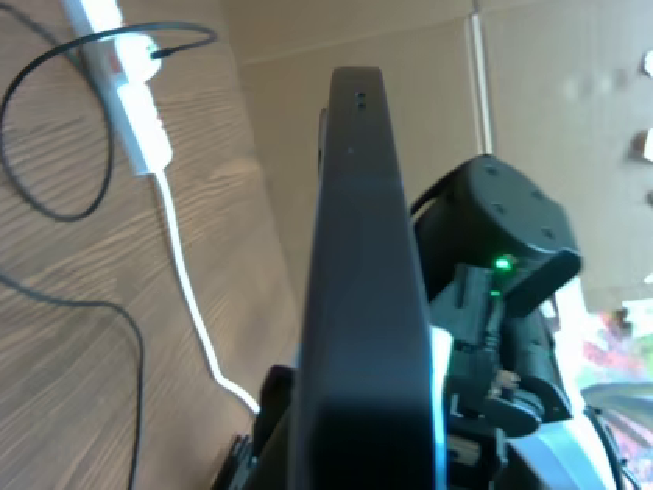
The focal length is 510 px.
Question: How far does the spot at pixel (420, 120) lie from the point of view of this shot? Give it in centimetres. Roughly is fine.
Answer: 93 centimetres

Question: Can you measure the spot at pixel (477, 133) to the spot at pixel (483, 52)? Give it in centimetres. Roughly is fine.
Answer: 14 centimetres

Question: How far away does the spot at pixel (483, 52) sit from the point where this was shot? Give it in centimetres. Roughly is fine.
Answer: 87 centimetres

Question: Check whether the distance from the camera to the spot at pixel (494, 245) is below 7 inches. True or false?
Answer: false

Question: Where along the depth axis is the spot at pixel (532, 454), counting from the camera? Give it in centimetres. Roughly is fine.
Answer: 37 centimetres

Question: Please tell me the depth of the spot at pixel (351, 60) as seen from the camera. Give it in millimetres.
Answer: 915 millimetres

